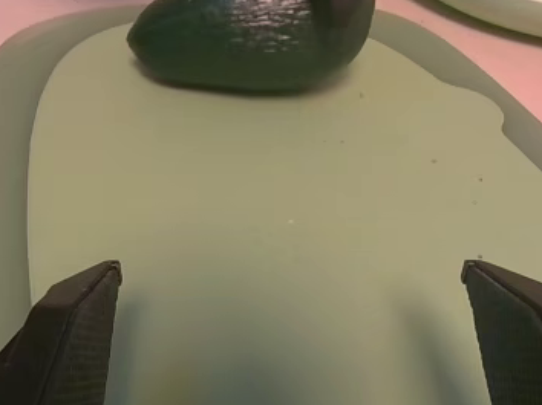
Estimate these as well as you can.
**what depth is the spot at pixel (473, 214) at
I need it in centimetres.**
20.4 cm.

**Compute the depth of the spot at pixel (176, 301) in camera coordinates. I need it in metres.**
0.162 m.

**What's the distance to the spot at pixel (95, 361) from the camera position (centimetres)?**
10.8 cm.

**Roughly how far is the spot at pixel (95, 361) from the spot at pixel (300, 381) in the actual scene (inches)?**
2.3 in.

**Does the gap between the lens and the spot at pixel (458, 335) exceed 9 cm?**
Yes.

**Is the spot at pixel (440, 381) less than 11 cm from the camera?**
No.

